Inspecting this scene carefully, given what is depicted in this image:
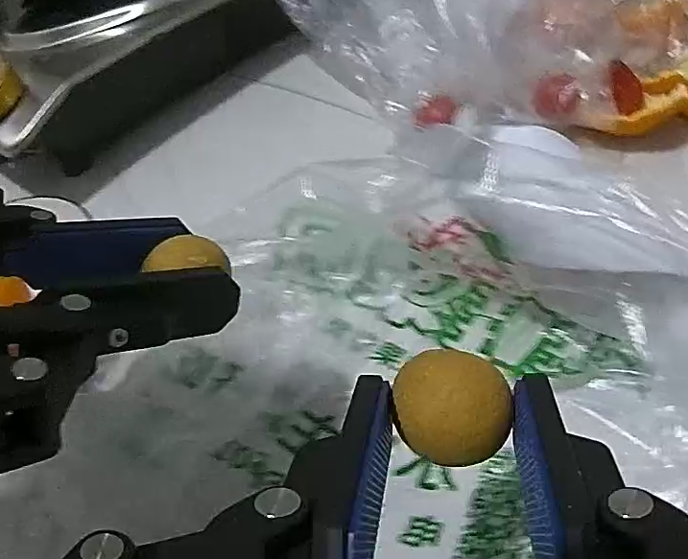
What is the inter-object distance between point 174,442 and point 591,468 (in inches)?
7.09

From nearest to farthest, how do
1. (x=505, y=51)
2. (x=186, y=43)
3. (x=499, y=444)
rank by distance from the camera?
(x=499, y=444) < (x=505, y=51) < (x=186, y=43)

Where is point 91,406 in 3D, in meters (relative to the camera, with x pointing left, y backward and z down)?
(0.115, -0.246, 0.057)

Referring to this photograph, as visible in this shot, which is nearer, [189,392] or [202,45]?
[189,392]

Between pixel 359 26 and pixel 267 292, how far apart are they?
20.9 centimetres

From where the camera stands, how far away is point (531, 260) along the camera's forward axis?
202 millimetres

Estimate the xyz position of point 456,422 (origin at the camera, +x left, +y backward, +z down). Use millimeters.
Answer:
(-21, -111, 28)

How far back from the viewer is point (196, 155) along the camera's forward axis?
15.28 inches

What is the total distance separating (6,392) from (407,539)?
13.8cm

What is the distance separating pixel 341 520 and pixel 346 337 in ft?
0.559

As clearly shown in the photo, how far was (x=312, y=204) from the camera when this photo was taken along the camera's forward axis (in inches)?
9.64

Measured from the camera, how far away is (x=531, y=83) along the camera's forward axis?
1.020 ft

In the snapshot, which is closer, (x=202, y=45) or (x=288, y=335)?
(x=288, y=335)

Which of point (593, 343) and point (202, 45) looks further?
point (202, 45)

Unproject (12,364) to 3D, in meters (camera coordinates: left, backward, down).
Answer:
(0.064, -0.100, 0.017)

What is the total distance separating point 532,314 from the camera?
23.6 cm

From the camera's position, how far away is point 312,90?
1.413ft

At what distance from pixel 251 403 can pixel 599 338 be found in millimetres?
141

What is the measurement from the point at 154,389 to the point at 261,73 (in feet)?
1.028

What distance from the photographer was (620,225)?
0.185 m

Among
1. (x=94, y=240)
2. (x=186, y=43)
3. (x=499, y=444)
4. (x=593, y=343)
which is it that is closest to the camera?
(x=499, y=444)

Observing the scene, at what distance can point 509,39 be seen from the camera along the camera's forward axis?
30.0 cm

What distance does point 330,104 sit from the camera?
410 millimetres
